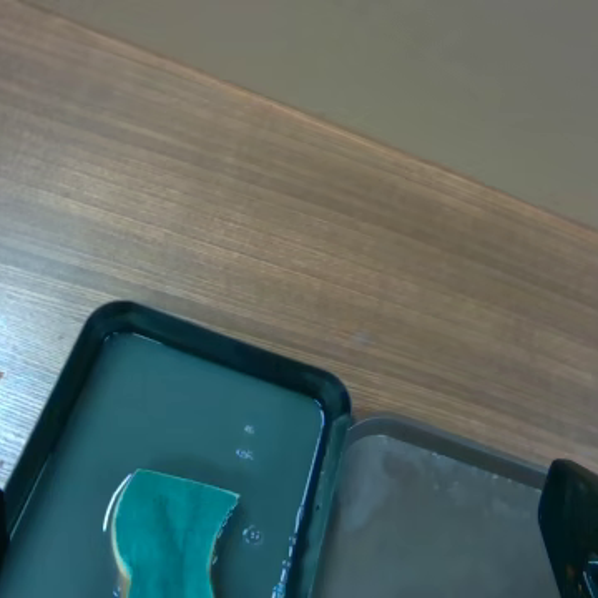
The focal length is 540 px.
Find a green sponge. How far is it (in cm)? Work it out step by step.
Position in the image: (170, 509)
Edge pixels: (111, 526), (213, 552)
Apparent span = √((213 − 111)² + (552 − 526)²) = 105 px
Actual span ≈ 6.2 cm
Distance from the camera = focal length × actual span ÷ apparent span = 540 × 6.2 ÷ 105 = 31.9 cm
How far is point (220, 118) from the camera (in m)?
0.507
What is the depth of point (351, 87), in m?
0.497
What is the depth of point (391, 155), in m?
0.532
